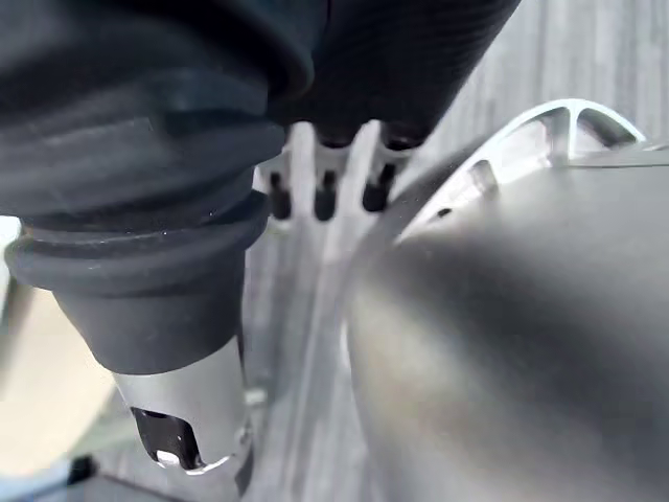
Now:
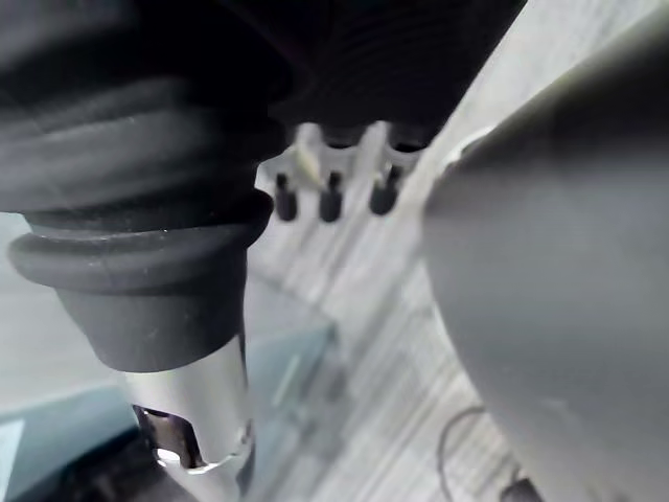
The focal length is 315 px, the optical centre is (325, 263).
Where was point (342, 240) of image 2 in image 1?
[300, 451]
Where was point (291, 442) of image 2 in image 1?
out of view
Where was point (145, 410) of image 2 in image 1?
on the gripper
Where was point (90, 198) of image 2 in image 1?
on the gripper
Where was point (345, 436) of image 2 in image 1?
out of view
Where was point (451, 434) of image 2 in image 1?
out of view
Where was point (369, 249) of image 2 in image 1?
[332, 457]
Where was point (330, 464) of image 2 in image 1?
out of view
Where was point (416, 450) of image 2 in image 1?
out of view
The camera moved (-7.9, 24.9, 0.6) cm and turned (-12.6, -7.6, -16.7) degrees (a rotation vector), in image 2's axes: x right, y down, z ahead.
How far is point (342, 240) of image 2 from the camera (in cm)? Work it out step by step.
Same point in image 1: (300, 451)
Lens distortion: small
Corrected for the turn = (300, 451) rotated by (12.6, 7.6, 16.7) degrees = (304, 359)
Shift in y = 359 - 240 = 119 px
Pixels from centre = 359 - 263 = 96 px
Depth = (focal length · move down - pixels from centre · move ahead) / shift = (315 · 24.9 - 96 · 0.6) / 119 = (7843.5 - 57.6) / 119 = 7785.9 / 119 = 65.4 cm
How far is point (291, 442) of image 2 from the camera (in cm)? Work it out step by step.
Same point in image 1: out of view, so can't triangulate
Depth ≈ 68.5 cm
